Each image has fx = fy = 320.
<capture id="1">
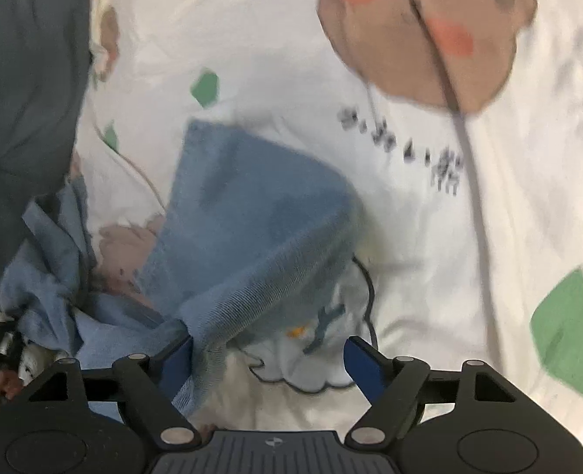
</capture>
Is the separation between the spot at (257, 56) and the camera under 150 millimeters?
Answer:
no
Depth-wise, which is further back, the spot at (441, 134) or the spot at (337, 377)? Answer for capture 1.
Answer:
From the camera's viewpoint, the farther of the spot at (441, 134) and the spot at (337, 377) is the spot at (337, 377).
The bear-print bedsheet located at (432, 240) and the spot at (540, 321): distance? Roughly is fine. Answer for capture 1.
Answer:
The spot at (540, 321) lies at a distance from the bear-print bedsheet located at (432, 240) of about 89 millimeters.
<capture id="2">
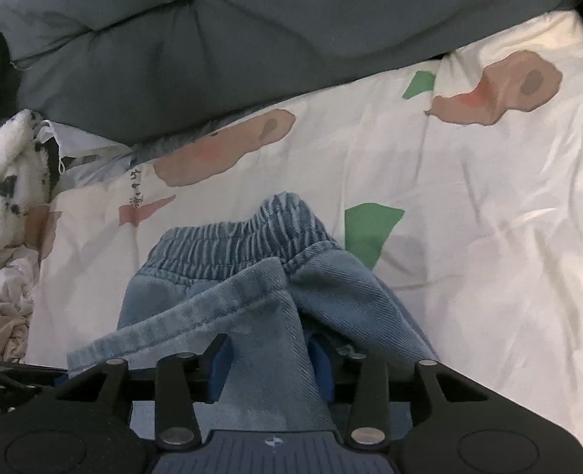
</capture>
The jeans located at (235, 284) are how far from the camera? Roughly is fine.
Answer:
The jeans located at (235, 284) lie at roughly 153 millimeters from the camera.
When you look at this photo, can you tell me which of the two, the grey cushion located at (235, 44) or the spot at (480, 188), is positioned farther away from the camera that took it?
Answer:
Of the grey cushion located at (235, 44) and the spot at (480, 188), the one sitting further away is the grey cushion located at (235, 44).
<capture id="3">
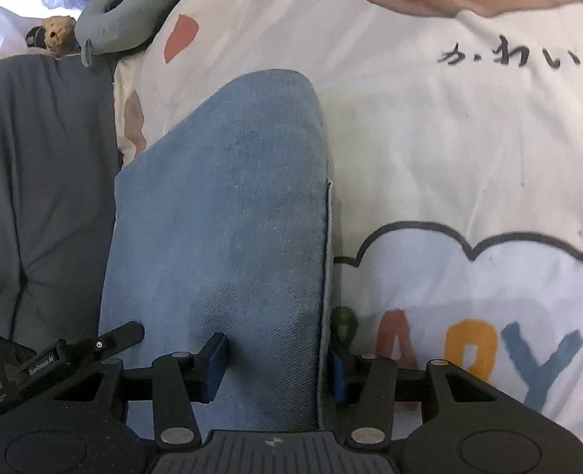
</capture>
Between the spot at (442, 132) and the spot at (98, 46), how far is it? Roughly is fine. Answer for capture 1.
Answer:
A straight line from the spot at (98, 46) to the spot at (442, 132) would be 610 millimeters long.
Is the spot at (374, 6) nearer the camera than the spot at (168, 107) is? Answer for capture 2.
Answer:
yes
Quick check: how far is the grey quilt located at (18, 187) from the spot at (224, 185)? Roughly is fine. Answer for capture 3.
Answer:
Straight-line distance, the grey quilt located at (18, 187) to the spot at (224, 185): 569 millimeters.
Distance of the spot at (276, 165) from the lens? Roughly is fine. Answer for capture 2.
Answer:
Seen from the camera, the spot at (276, 165) lies at a depth of 333 millimeters.
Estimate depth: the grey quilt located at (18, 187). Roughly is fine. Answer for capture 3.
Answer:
The scene depth at the grey quilt located at (18, 187) is 448 millimeters.
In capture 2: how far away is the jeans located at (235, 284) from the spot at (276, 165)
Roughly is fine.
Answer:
The jeans located at (235, 284) lie at a distance from the spot at (276, 165) of about 205 millimeters.
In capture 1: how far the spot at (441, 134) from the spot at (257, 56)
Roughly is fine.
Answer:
The spot at (257, 56) lies at a distance from the spot at (441, 134) of about 190 millimeters.
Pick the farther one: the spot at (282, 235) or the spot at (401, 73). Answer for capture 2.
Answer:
Of the two, the spot at (282, 235) and the spot at (401, 73), the farther is the spot at (401, 73).
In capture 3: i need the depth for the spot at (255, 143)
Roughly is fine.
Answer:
The image puts the spot at (255, 143) at a depth of 144 millimeters.
